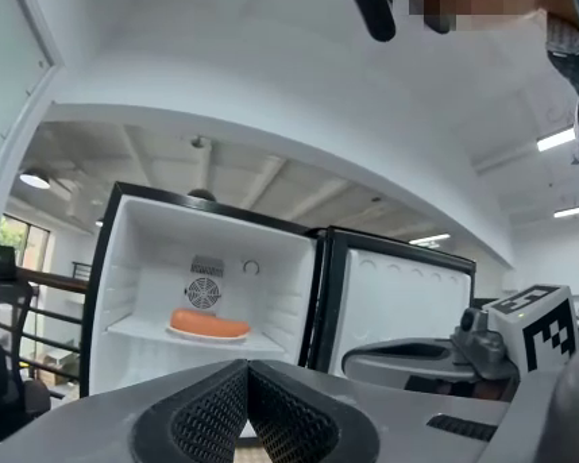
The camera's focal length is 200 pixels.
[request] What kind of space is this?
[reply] An indoor room with a high white ceiling
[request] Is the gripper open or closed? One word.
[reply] Closed
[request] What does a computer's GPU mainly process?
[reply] Graphics and images
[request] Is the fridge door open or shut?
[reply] The fridge door is open.
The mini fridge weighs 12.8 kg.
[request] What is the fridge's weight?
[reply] 12.8 kg
[request] Any idea how far the point at (249, 342) is from the sausage at pixel (207, 320)? I need it in cm.
[reply] 11.0 cm
[request] Is the point at (209, 124) nearer to the point the photo was taken from than the sausage at pixel (207, 320)?
[reply] no
